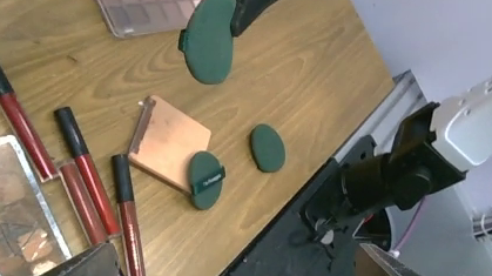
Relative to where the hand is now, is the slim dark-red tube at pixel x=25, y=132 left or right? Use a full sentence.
From the hand's current position, the slim dark-red tube at pixel x=25, y=132 is to the left.
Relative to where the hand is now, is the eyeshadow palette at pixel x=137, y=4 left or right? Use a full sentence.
From the hand's current position, the eyeshadow palette at pixel x=137, y=4 is to the left.
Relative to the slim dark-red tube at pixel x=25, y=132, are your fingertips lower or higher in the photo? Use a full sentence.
In the photo, the fingertips appear lower than the slim dark-red tube at pixel x=25, y=132.
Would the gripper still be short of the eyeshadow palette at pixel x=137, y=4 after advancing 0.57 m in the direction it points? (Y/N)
N
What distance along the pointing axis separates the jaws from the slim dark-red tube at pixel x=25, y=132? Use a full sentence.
Along where the gripper points, the separation between its tips and the slim dark-red tube at pixel x=25, y=132 is 6.2 in.
